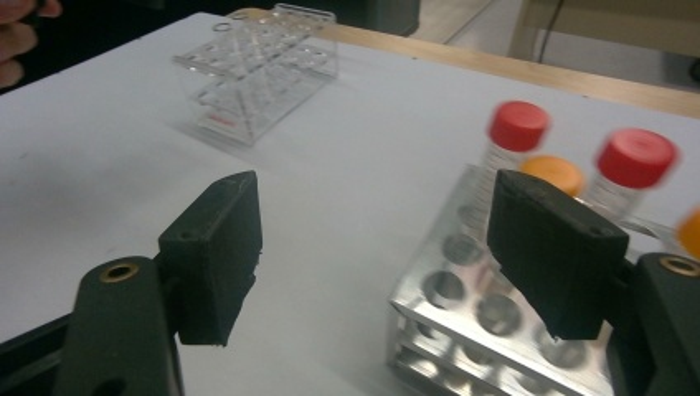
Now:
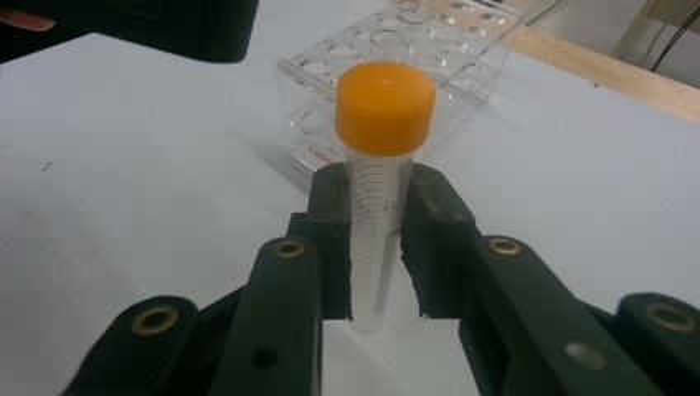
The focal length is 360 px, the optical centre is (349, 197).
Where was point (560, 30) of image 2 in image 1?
[470, 47]
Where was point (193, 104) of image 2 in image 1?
[130, 108]
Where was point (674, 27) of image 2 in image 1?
[543, 30]
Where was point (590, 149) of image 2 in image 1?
[403, 94]
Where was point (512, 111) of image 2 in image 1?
[354, 81]
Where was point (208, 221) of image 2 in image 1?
[142, 168]
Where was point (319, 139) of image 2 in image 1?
[209, 105]
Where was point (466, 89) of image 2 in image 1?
[315, 69]
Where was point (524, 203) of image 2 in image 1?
[353, 128]
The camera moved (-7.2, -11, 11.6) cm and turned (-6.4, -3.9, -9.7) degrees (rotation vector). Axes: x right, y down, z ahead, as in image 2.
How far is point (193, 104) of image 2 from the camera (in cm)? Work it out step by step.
In image 1: (130, 108)
Lens distortion: small
Without the rotation = (130, 108) rotated by (6.4, 3.9, 9.7) degrees = (176, 34)
Parallax in y = 34 - 104 = -70 px
Pixels from centre = 34 - 197 = -163 px
Depth = (focal length · move down - pixels from centre · move ahead) / parallax = (360 · (-11) - (-163) · 11.6) / (-70) = (-3960 - (-1890.8)) / (-70) = -2069.2 / (-70) = 29.6 cm
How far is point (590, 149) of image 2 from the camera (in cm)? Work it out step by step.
In image 1: (403, 94)
Lens distortion: small
Without the rotation = (403, 94) rotated by (6.4, 3.9, 9.7) degrees = (452, 61)
Parallax in x = 452 - 590 = -138 px
Pixels from centre = 452 - 349 = 103 px
Depth = (focal length · move right - pixels from centre · move ahead) / parallax = (360 · (-7.2) - 103 · 11.6) / (-138) = (-2592 - 1194.8) / (-138) = -3786.8 / (-138) = 27.4 cm
